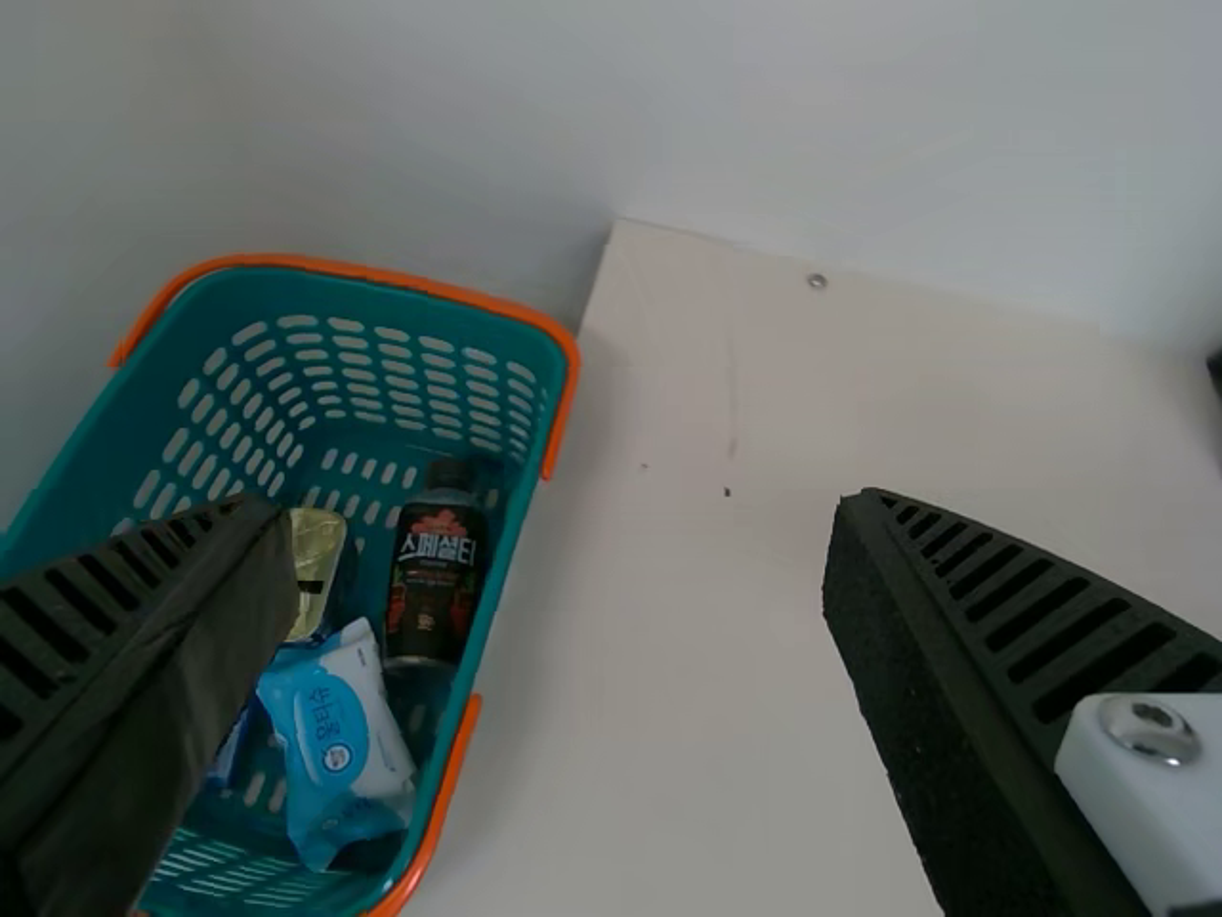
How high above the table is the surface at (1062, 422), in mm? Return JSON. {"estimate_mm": 0}
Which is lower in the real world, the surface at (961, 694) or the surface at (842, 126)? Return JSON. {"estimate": "surface at (842, 126)"}
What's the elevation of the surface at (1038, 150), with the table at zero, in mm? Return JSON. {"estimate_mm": 136}
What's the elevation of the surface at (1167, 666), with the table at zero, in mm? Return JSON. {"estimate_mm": 377}
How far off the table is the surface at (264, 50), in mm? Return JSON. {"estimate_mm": 86}
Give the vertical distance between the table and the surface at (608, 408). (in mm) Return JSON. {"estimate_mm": 0}
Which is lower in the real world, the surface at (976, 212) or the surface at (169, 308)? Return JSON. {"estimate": "surface at (169, 308)"}
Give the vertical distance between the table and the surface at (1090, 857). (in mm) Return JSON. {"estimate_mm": 382}
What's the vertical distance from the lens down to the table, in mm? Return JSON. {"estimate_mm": 447}
